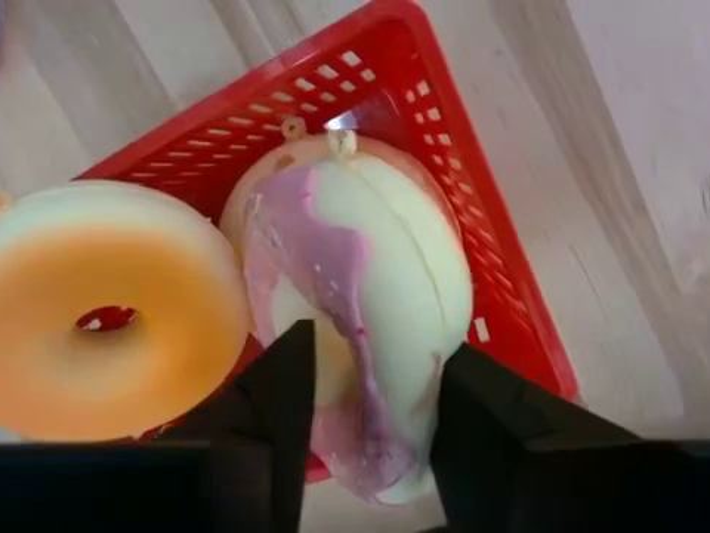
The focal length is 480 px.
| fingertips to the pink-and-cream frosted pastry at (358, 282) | 29 millimeters. |
